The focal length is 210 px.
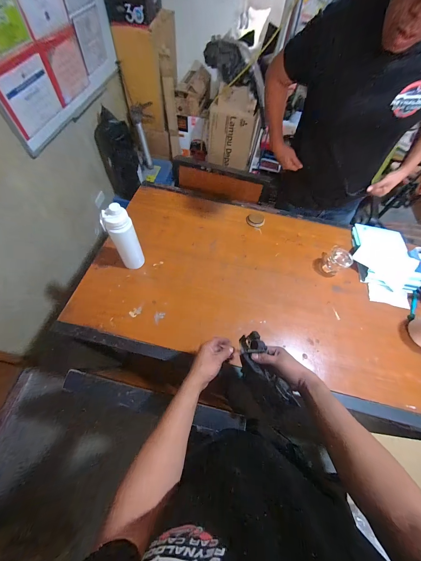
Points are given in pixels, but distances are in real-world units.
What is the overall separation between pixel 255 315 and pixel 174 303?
29.7 centimetres

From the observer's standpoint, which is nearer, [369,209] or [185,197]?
[185,197]

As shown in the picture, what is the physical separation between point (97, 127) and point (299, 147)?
1452 mm

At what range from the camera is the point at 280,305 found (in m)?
0.77

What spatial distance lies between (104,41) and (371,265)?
2309 mm

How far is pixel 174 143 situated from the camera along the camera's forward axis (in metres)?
2.05

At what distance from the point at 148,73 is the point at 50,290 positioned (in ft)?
6.26

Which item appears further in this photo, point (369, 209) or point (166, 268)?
point (369, 209)

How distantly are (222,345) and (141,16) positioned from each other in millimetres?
2380

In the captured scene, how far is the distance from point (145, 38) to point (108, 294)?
2.10 meters

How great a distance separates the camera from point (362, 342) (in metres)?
0.74

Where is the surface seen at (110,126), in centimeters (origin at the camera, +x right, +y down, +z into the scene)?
(-74.5, -114.6, 155.9)

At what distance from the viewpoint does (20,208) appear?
44.46 inches

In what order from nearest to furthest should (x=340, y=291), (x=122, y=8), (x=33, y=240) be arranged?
(x=340, y=291), (x=33, y=240), (x=122, y=8)

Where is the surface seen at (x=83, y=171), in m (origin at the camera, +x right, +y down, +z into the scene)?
(-0.898, -0.773, 1.489)

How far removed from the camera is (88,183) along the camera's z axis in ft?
5.09

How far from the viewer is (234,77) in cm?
162.0

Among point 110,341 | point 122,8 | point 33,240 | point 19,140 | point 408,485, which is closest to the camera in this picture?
point 408,485

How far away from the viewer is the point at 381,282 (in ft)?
2.78

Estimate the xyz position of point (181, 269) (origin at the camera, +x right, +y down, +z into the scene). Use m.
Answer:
(-0.116, -0.044, 0.839)

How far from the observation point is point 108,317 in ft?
2.35

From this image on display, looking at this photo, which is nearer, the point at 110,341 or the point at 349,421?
the point at 349,421

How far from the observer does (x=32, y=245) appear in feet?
4.10
